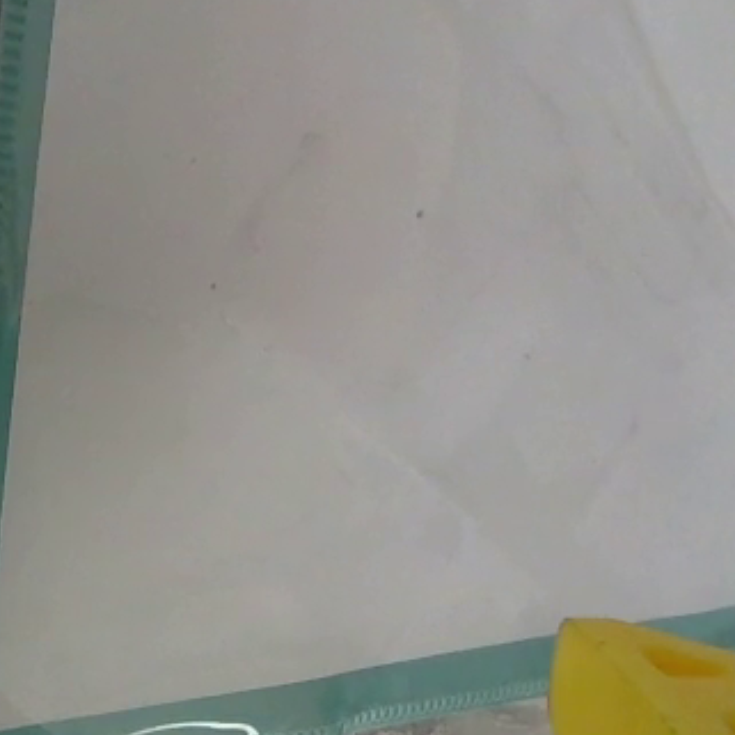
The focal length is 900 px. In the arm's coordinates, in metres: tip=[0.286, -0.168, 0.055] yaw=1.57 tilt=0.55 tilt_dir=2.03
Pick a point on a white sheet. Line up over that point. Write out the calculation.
White sheet: at (413, 358)
Going straight down, the gripper lands at: (122, 522)
Error right in the picture ≈ 0.050 m
Error up in the picture ≈ 0.018 m
Picture right, in the arm's axes = (cos(yaw), sin(yaw)) = (cos(1.57), sin(1.57)) = (0.001, 1.000)
Picture up, in the arm's axes = (-sin(yaw), cos(yaw)) = (-1.000, 0.001)
Move = error right · picture right + error up · picture up = 0.050 · (0.001, 1.000) + 0.018 · (-1.000, 0.001) = (-0.018, 0.050) m
New position = tip + move = (0.286, -0.168) + (-0.018, 0.050) = (0.268, -0.118) m
Length of the move = √((-0.018)² + 0.050²) = 0.053 m
Lined up before the move (within 0.02 m)? 0.053 ≥ 0.02, so no
